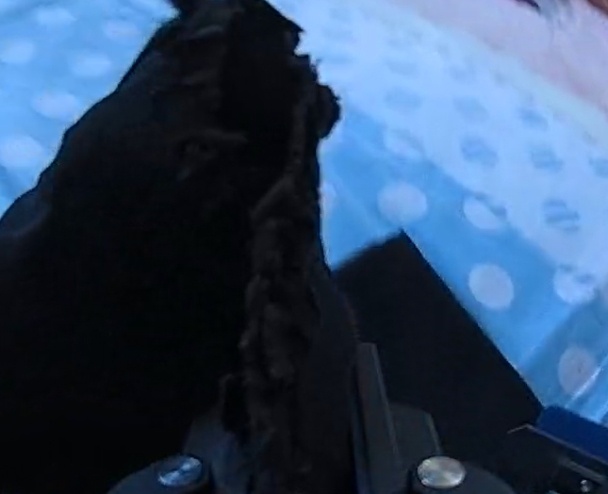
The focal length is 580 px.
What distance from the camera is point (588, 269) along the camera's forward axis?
33.8cm

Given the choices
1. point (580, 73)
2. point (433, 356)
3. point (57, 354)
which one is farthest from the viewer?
point (580, 73)

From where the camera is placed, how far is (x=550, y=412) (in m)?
0.258

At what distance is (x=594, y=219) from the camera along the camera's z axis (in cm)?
36.7

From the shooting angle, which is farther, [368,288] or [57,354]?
[368,288]

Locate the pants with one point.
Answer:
(143, 249)

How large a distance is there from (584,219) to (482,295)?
11.4 cm

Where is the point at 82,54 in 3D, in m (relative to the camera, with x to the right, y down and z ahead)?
(-0.162, -0.138, 0.382)

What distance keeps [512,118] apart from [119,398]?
39.7cm

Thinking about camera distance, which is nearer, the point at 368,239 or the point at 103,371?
the point at 103,371

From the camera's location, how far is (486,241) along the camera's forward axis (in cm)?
34.3

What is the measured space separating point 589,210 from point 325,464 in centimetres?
35.5

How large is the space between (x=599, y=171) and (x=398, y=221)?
19.0 cm

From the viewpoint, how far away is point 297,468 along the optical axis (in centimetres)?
7.9

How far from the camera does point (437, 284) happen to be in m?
0.305

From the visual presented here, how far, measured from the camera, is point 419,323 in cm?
29.2

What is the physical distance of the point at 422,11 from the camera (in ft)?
1.946

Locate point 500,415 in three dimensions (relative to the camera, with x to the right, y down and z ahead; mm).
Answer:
(99, 87, 275)
